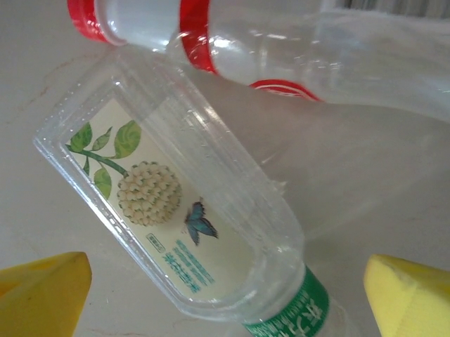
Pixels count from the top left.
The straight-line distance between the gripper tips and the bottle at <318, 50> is 3 inches.
